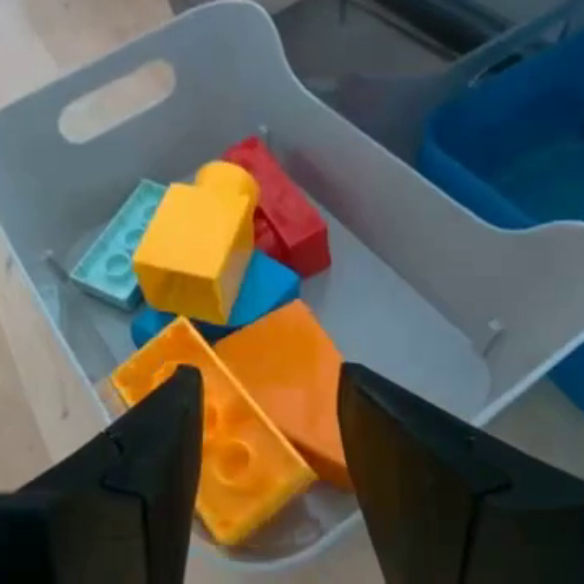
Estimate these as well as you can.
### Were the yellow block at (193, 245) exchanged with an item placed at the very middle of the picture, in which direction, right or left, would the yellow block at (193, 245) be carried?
right

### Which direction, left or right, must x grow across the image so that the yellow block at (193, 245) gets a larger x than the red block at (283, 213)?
left

